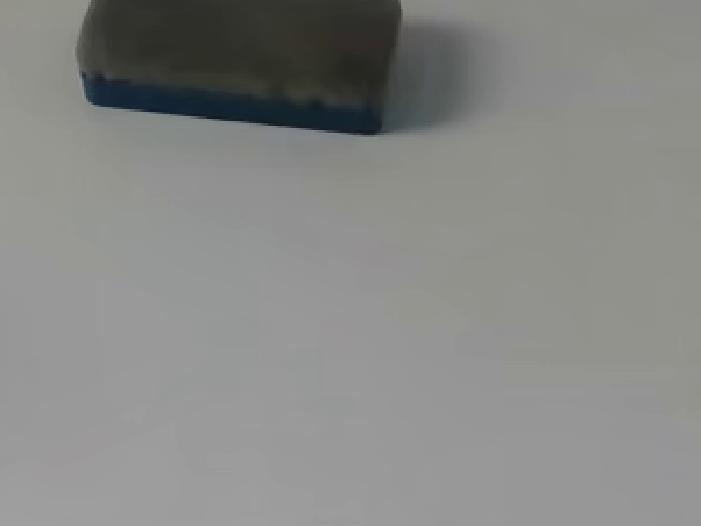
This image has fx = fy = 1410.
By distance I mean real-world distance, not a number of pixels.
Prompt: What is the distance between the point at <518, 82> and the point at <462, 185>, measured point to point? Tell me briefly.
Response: About 5.6 centimetres.

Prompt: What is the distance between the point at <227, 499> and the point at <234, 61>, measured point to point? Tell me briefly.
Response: About 15.9 centimetres.

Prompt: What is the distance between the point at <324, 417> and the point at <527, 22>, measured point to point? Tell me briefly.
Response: About 19.5 centimetres.

